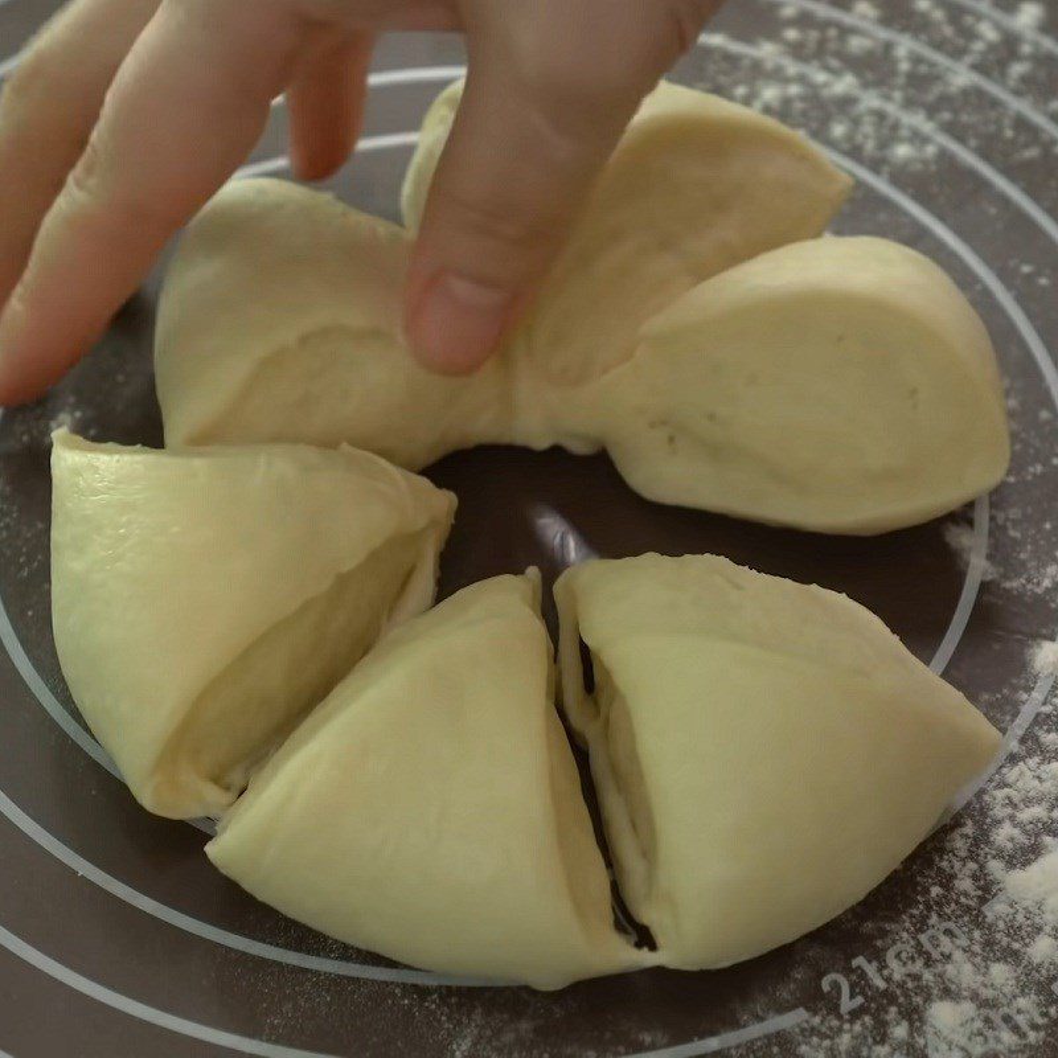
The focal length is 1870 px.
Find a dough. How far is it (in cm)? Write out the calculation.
Pixel: (750, 746)
Edges: (564, 575), (885, 873)
Span in pixels = sqrt((885 - 564)^2 + (873 - 575)^2) = 438 px
Physical span ≈ 6.3 cm
Depth = focal length * physical span / span in pixels = 1870 * 6.3 / 438 = 26.9 cm
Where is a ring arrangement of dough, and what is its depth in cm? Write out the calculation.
Pixel: (468, 688)
Edges: (72, 688), (1004, 443)
Span in pixels = sqrt((1004 - 72)^2 + (688 - 443)^2) = 964 px
Physical span ≈ 14.6 cm
Depth = focal length * physical span / span in pixels = 1870 * 14.6 / 964 = 28.3 cm
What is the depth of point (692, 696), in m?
0.269
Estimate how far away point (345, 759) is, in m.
0.265
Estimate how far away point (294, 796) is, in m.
0.266
